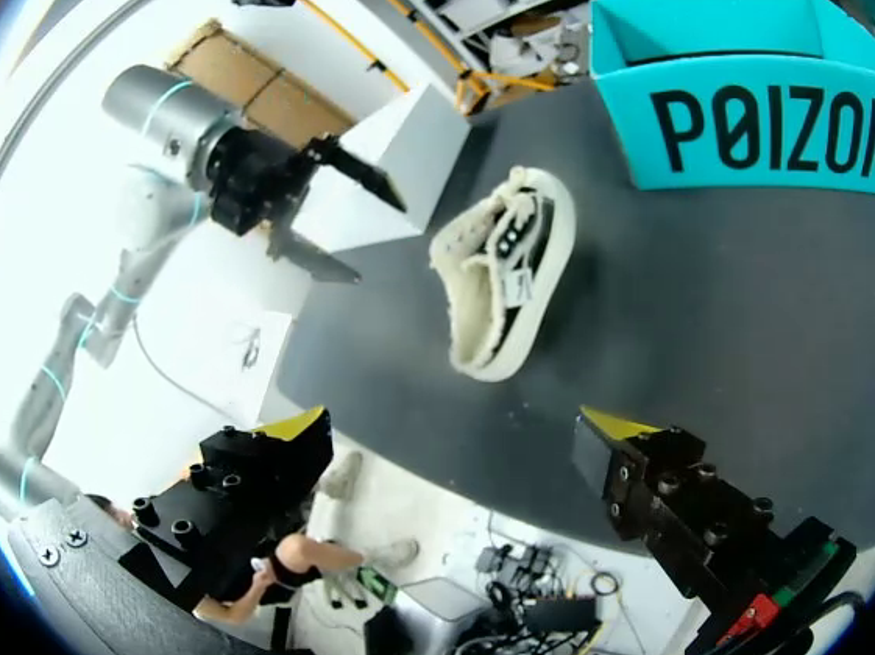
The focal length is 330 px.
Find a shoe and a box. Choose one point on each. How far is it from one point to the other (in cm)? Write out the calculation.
Shoe: pixel (501, 256), depth ≈ 30.4 cm
Box: pixel (470, 16), depth ≈ 167.4 cm
Difference across the image ≈ 193.6 cm
Depth difference = 167.4 − 30.4 = 137.0 cm
Distance = √(difference across the image² + depth difference²) = √(193.6² + 137.0²) = 237.2 cm
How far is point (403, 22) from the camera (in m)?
1.640
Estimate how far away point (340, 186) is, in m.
0.796
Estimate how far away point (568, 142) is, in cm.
43.5
